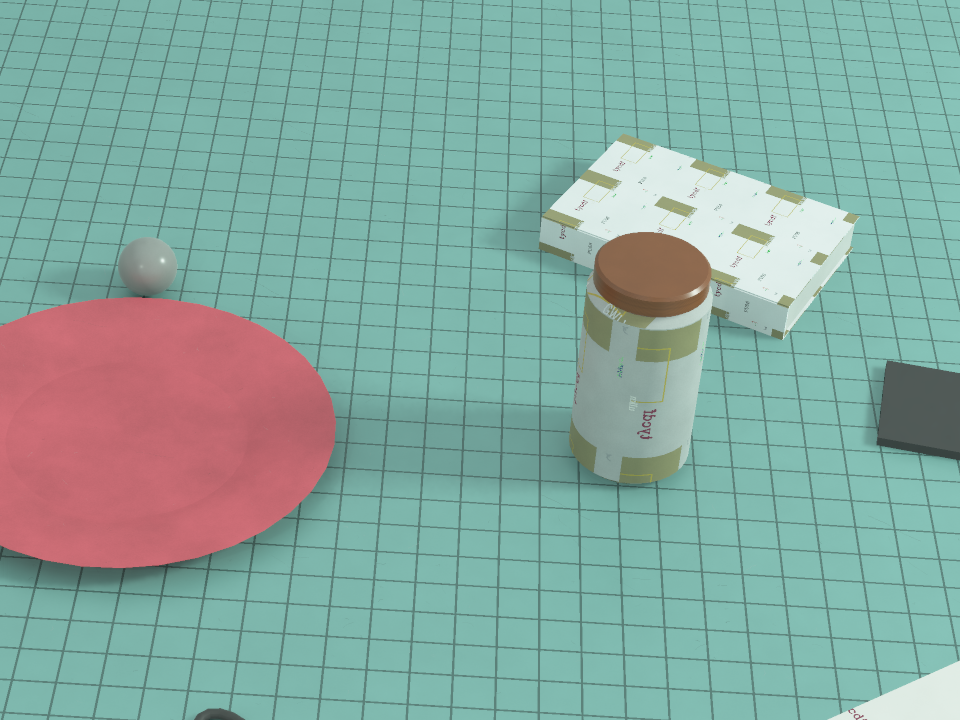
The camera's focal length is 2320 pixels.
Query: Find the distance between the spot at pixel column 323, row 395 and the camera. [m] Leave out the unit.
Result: 1.48
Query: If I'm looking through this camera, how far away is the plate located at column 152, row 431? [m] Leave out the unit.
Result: 1.46
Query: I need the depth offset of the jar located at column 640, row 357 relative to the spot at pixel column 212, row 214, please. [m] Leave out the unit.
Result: -0.27
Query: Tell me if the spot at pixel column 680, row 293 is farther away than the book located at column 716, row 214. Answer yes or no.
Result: No.
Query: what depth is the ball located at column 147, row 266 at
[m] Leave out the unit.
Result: 1.55
